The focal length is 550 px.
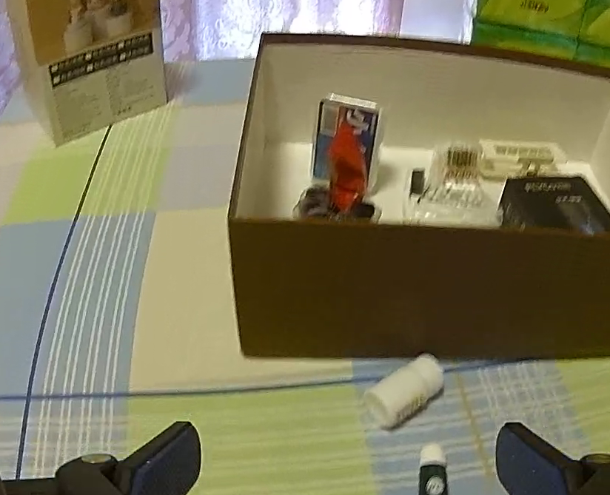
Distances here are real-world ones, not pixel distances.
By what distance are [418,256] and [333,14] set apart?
1310 mm

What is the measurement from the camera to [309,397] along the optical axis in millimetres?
338

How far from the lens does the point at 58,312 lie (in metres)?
0.377

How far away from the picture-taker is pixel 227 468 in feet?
0.990

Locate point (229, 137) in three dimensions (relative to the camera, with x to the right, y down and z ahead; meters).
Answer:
(-0.075, -0.108, 0.534)

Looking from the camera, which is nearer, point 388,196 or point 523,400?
point 523,400

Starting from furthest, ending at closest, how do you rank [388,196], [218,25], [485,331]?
[218,25]
[388,196]
[485,331]

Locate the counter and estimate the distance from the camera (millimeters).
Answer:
(7, 298), 384 millimeters

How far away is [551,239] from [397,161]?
249mm

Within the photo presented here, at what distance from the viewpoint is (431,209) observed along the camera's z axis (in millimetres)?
459

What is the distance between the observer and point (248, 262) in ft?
0.959

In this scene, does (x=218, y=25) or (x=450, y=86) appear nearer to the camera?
(x=450, y=86)

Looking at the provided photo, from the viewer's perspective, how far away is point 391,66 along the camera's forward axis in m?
0.464

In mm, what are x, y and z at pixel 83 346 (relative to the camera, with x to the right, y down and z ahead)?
(-155, 66, 357)

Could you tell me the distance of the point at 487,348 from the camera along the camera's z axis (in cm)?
34.9

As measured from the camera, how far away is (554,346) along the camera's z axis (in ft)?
1.143

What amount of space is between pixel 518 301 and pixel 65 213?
1.215 ft
